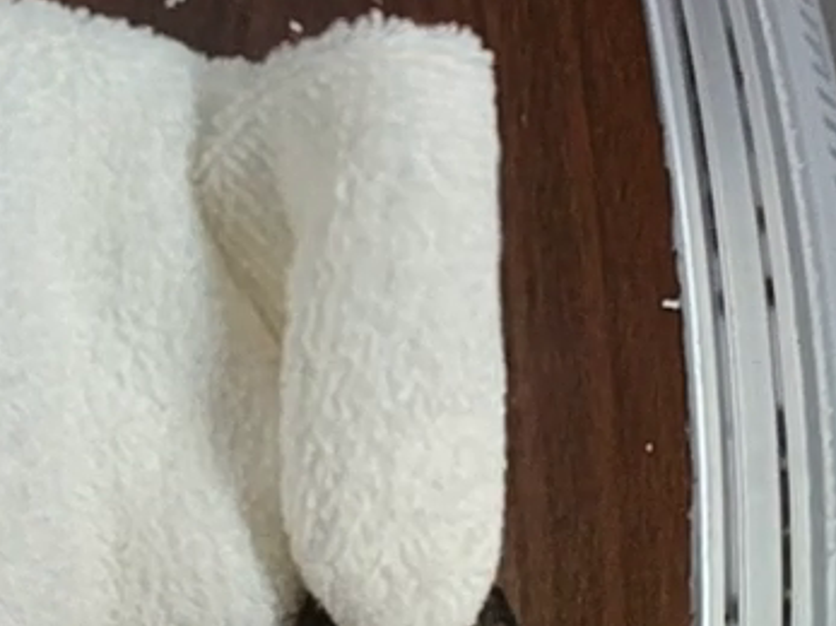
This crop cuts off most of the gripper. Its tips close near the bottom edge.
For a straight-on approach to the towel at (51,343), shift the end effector 3.5 cm to the left and 4.4 cm up.
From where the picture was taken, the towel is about 7.3 cm away.
